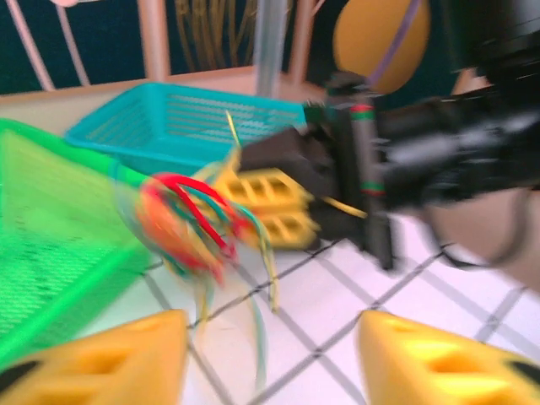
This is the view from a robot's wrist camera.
Operator: Give the straight-line distance between the basket @ (42, 245) and the tool tip. Use millimetres. Format: JSON
Robot: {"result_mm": 432}
